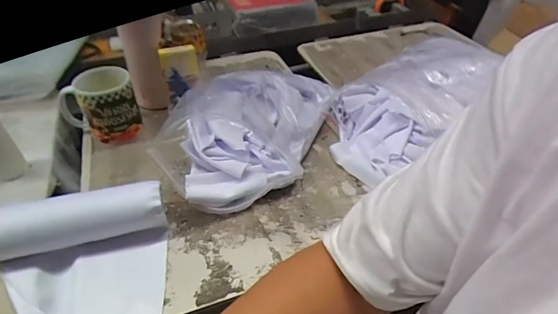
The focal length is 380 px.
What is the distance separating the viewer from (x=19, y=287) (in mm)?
428

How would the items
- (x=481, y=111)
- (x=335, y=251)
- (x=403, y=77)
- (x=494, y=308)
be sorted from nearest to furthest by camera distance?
(x=494, y=308) → (x=481, y=111) → (x=335, y=251) → (x=403, y=77)

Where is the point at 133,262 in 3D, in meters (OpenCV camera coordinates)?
(-0.172, 0.125, 0.449)

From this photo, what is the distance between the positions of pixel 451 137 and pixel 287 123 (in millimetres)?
308

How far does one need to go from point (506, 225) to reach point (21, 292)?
479 millimetres

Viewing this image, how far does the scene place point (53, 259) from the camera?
450 mm

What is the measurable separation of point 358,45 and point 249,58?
0.858 feet

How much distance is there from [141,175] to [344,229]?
1.241 ft

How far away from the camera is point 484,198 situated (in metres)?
0.23

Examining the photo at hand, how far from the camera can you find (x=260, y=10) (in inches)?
37.46

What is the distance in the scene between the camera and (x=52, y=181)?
574 mm

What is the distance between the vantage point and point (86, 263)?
0.46 metres

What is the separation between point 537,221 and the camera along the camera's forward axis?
0.617ft

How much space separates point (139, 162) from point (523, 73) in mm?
522

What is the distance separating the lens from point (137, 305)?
1.346ft

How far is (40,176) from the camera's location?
57.6 centimetres

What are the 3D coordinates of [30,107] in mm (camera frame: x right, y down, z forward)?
(-444, -89, 678)

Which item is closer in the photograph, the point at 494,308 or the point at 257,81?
the point at 494,308

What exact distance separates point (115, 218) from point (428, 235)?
34.6cm

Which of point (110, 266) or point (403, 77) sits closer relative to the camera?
point (110, 266)

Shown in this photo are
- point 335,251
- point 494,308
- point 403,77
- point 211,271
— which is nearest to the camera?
point 494,308

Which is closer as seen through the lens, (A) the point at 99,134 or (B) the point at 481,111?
(B) the point at 481,111

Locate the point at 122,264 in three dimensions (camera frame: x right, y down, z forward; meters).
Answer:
(-0.185, 0.127, 0.450)
